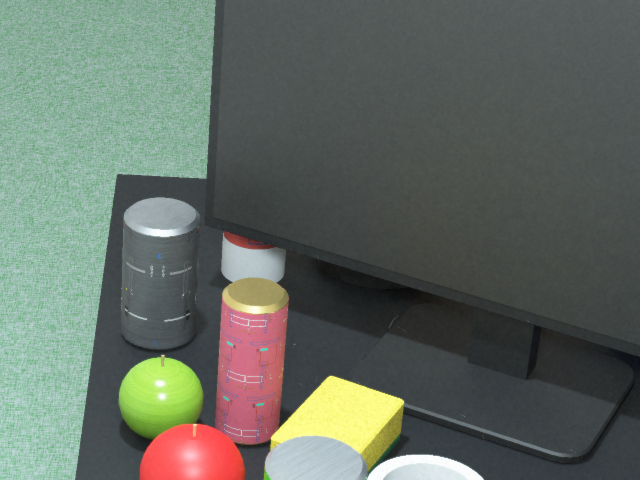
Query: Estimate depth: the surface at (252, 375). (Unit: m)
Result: approx. 1.56 meters
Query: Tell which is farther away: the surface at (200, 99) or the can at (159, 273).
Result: the surface at (200, 99)
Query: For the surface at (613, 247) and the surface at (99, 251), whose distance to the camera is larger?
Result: the surface at (99, 251)
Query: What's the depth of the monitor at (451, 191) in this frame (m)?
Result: approx. 1.64 meters
